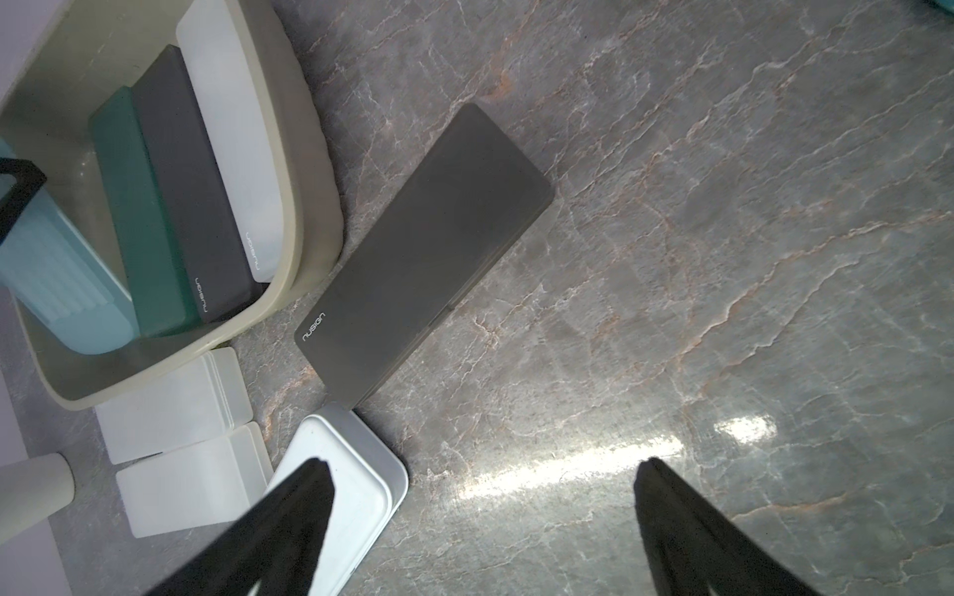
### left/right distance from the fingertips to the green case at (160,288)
Left by 26.4 cm.

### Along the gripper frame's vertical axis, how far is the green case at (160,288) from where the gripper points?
Down by 3.3 cm.

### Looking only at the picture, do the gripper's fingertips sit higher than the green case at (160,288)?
No.

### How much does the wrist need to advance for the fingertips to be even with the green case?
Roughly 18.1 cm.

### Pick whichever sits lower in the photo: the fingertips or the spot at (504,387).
The fingertips.

